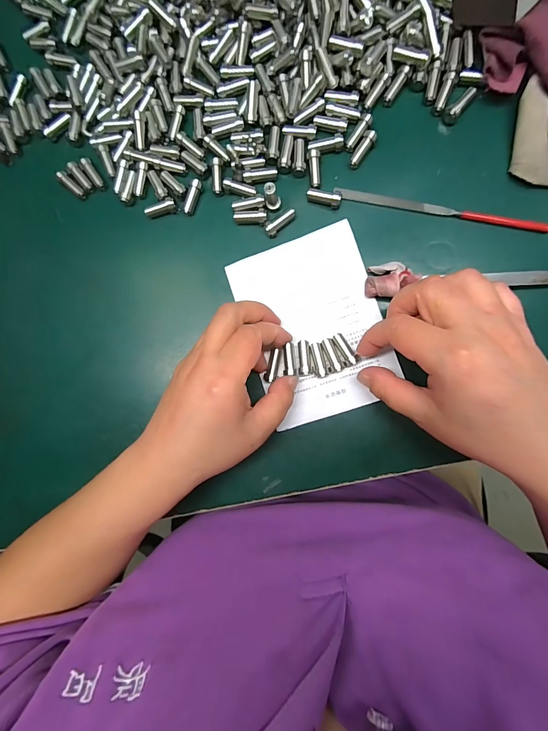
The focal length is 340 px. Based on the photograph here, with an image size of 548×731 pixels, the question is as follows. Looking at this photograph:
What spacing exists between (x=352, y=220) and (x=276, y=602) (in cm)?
26.8

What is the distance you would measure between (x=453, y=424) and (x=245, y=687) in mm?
175

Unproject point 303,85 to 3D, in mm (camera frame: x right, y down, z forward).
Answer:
(22, -213, 257)

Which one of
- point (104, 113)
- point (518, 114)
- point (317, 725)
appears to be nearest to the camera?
point (317, 725)

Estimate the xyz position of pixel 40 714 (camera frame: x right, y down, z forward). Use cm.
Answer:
(-11.5, 17.2, 16.7)

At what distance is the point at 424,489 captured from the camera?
40.3cm

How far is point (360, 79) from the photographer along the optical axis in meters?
0.256

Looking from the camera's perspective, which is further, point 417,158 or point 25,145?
point 25,145

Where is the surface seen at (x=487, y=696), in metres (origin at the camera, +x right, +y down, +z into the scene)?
(0.103, 0.159, 0.163)

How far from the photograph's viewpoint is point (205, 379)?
21.1cm

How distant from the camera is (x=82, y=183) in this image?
28.5cm

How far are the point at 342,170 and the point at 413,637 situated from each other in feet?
1.022

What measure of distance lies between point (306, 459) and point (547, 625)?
0.524 feet

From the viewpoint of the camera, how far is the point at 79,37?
0.934ft

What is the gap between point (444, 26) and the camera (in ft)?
0.809

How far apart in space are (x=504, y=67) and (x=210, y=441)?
32.0 cm

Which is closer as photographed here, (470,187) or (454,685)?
(454,685)

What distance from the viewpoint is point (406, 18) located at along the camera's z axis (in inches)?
9.66

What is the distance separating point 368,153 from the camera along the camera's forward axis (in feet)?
0.862

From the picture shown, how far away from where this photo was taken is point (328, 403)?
262mm

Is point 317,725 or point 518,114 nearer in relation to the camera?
point 317,725

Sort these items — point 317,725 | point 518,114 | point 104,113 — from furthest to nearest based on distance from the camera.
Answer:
point 104,113 > point 518,114 > point 317,725

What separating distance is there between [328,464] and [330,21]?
331mm
